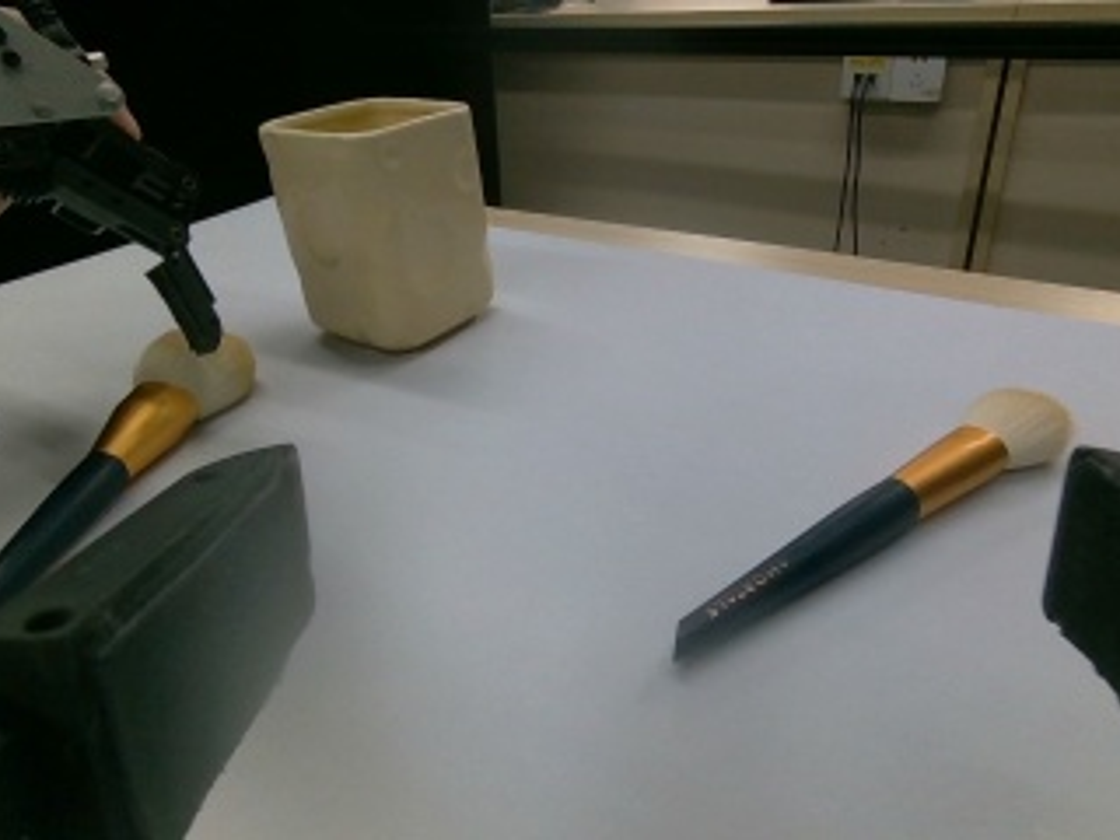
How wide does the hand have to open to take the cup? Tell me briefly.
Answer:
The cup: about 0.098 m.
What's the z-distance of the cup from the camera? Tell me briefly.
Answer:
The camera is 0.344 m from the cup.
